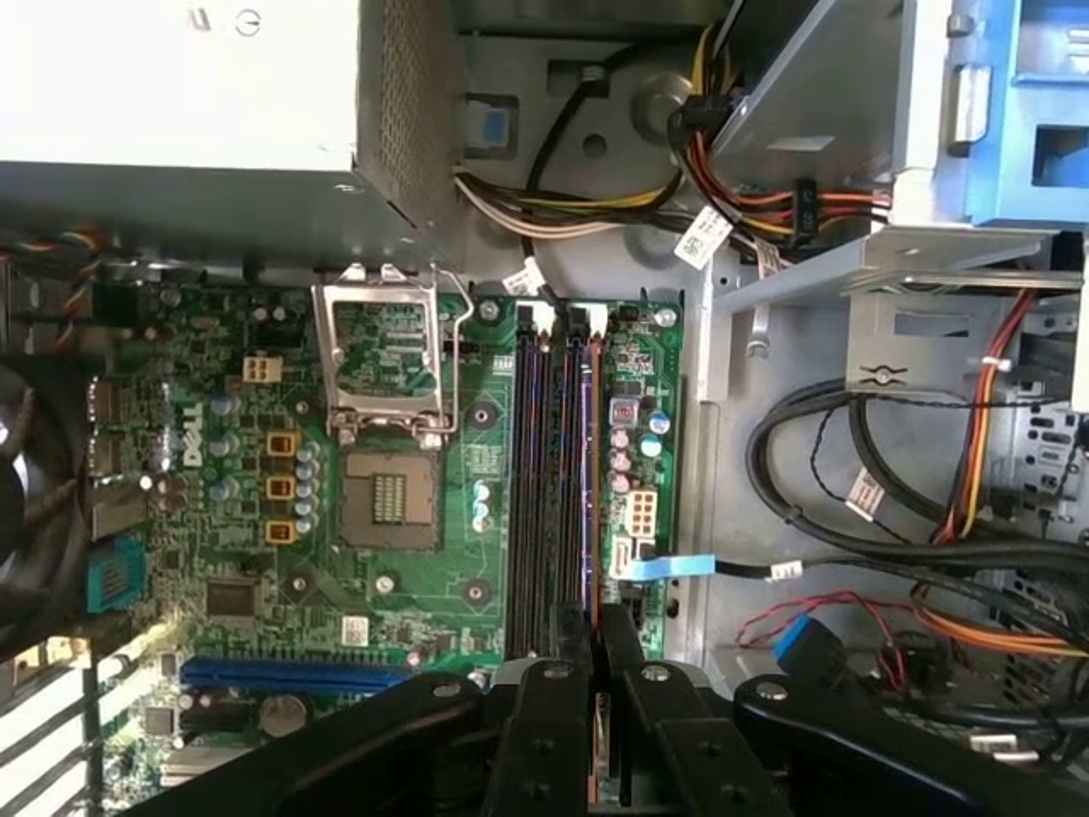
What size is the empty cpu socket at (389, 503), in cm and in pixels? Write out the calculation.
Actual size ≈ 4.0 cm
Edges: (389, 453), (389, 548)
Size in the image = 548 − 453 = 95 px
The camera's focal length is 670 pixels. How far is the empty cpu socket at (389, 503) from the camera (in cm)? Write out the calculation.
Distance = focal length × actual size ÷ size in the image = 670 × 4.0 ÷ 95 = 28.2 cm
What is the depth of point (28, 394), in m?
0.207
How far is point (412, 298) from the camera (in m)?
0.254
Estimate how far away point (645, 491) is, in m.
0.271
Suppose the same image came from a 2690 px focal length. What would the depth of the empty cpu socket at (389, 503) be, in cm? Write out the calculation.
Distance = focal length × actual size ÷ size in the image = 2690 × 4.0 ÷ 95 = 113.3 cm
